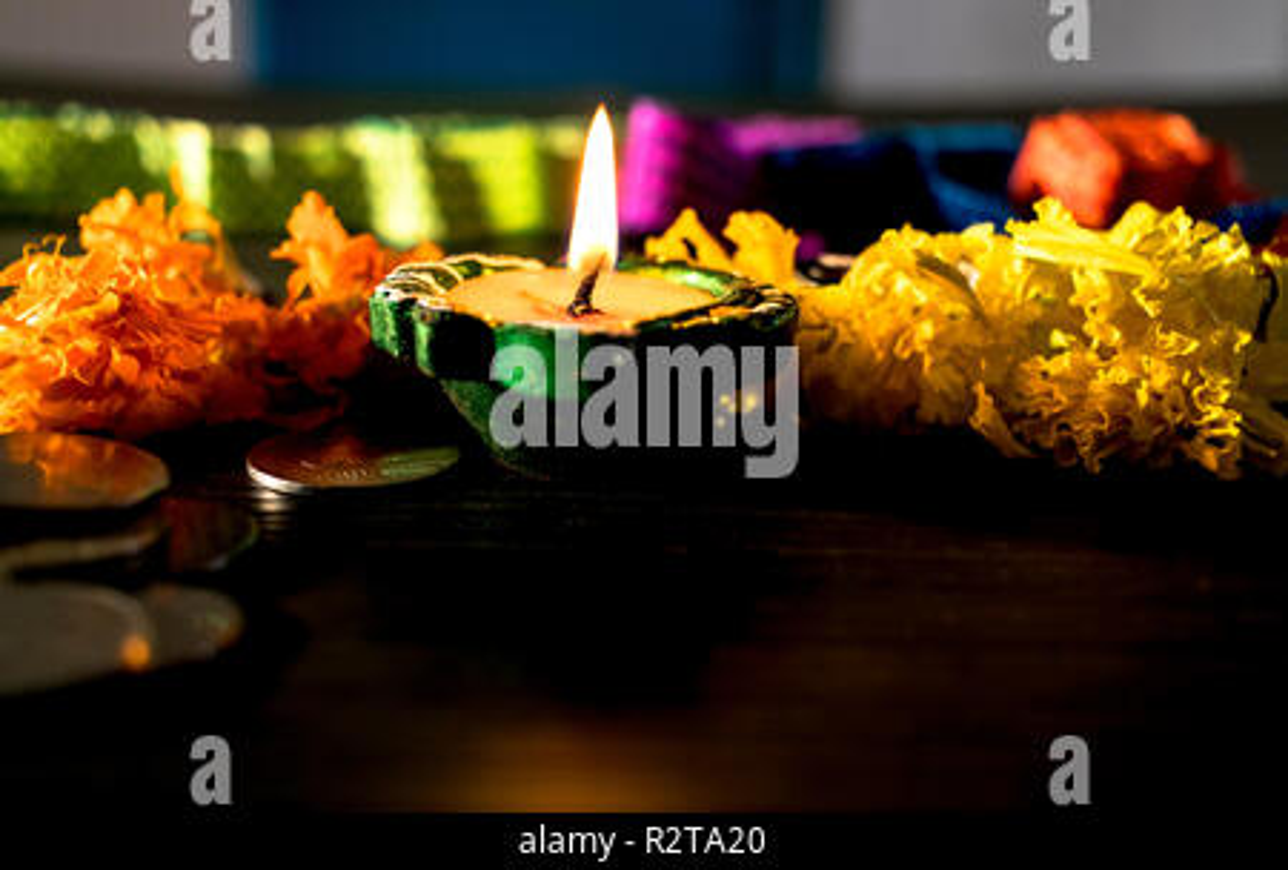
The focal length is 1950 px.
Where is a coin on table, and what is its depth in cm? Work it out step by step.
Location: (344, 462)
Endpoints: (247, 462), (459, 456)
Apparent span = sqrt((459 - 247)^2 + (462 - 456)^2) = 212 px
Physical span ≈ 2.7 cm
Depth = focal length * physical span / apparent span = 1950 * 2.7 / 212 = 24.8 cm
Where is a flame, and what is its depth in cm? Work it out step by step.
Location: (596, 201)
Endpoints: (591, 270), (602, 107)
Apparent span = sqrt((602 - 591)^2 + (270 - 107)^2) = 163 px
Physical span ≈ 2.1 cm
Depth = focal length * physical span / apparent span = 1950 * 2.1 / 163 = 25.1 cm
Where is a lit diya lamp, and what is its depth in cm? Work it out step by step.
Location: (591, 341)
Endpoints: (373, 319), (794, 362)
Apparent span = sqrt((794 - 373)^2 + (362 - 319)^2) = 423 px
Physical span ≈ 5.1 cm
Depth = focal length * physical span / apparent span = 1950 * 5.1 / 423 = 23.5 cm
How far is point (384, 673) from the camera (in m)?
0.20
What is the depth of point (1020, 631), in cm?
21.3
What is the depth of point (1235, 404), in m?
0.25
